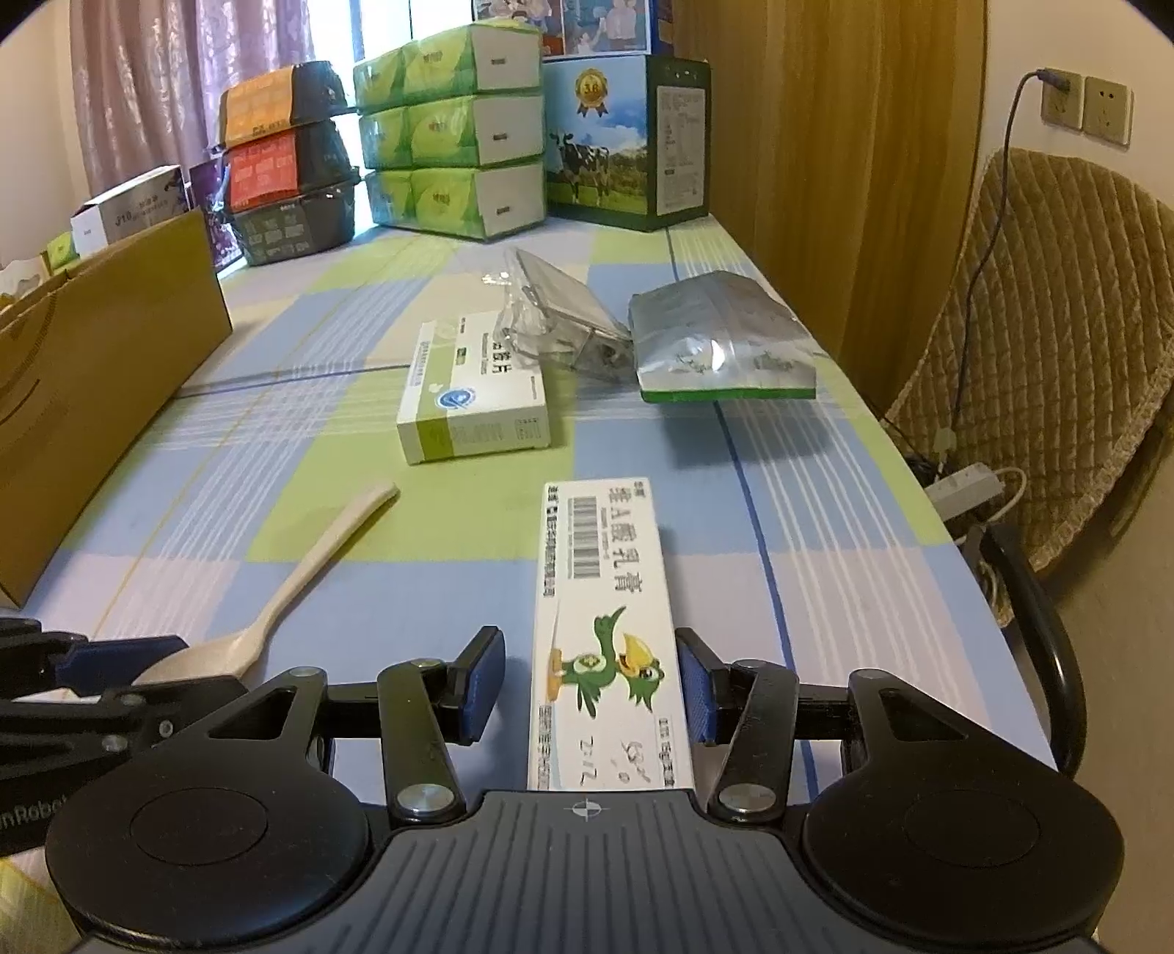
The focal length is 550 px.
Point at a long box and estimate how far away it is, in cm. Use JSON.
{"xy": [609, 726], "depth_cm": 11.4}
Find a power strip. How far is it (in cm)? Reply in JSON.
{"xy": [972, 485], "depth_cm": 53.9}
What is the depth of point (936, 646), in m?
0.165
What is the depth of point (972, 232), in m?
0.561
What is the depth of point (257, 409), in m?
0.313
